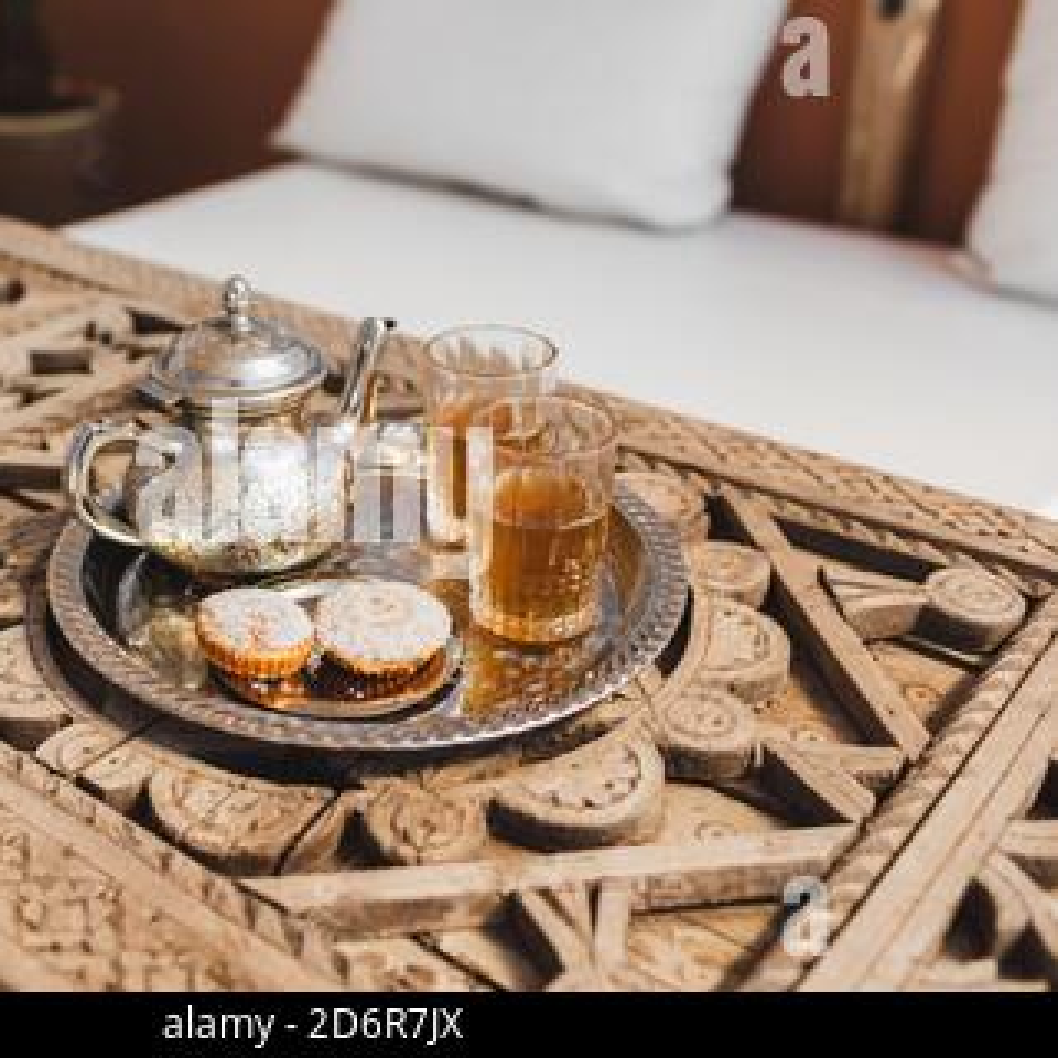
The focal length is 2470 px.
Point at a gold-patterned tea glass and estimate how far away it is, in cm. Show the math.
Location: (540, 517)
Opposite edges: (530, 643), (547, 398)
Apparent span = sqrt((547 - 530)**2 + (643 - 398)**2) = 246 px
Actual span ~ 11.3 cm
Distance = focal length * actual span / apparent span = 2470 * 11.3 / 246 = 113.5 cm
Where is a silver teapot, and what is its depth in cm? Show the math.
Location: (233, 447)
Opposite edges: (114, 540), (391, 322)
Apparent span = sqrt((391 - 114)**2 + (540 - 322)**2) = 352 px
Actual span ~ 16.6 cm
Distance = focal length * actual span / apparent span = 2470 * 16.6 / 352 = 116.5 cm
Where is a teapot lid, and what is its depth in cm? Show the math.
Location: (236, 362)
Opposite edges: (153, 365), (322, 358)
Apparent span = sqrt((322 - 153)**2 + (365 - 358)**2) = 169 px
Actual span ~ 7.9 cm
Distance = focal length * actual span / apparent span = 2470 * 7.9 / 169 = 115.5 cm
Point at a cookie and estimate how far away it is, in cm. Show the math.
Location: (381, 629)
Opposite edges: (315, 626), (451, 629)
Apparent span = sqrt((451 - 315)**2 + (629 - 626)**2) = 136 px
Actual span ~ 6.1 cm
Distance = focal length * actual span / apparent span = 2470 * 6.1 / 136 = 110.8 cm
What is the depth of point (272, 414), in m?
1.156
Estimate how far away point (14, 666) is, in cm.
113.7
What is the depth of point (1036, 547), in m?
1.233
